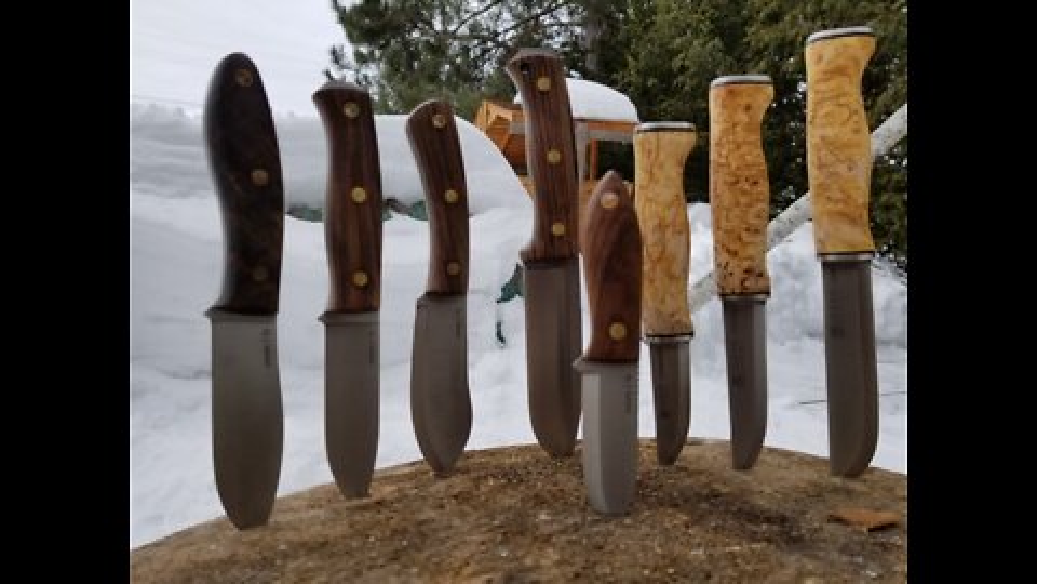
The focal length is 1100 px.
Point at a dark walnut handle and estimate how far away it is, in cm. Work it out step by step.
Pixel: (245, 187)
Opposite edges: (236, 52), (258, 314)
Size in the image = √((258 − 236)² + (314 − 52)²) = 263 px
Actual size ≈ 12.3 cm
Depth = focal length × actual size ÷ size in the image = 1100 × 12.3 ÷ 263 = 51.4 cm
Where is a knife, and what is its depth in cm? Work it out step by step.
Pixel: (247, 290)
Opposite edges: (238, 52), (247, 524)
Size in the image = √((247 − 238)² + (524 − 52)²) = 472 px
Actual size ≈ 22.0 cm
Depth = focal length × actual size ÷ size in the image = 1100 × 22.0 ÷ 472 = 51.3 cm
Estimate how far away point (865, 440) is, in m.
0.592
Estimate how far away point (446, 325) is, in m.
0.582
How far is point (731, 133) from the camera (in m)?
0.606
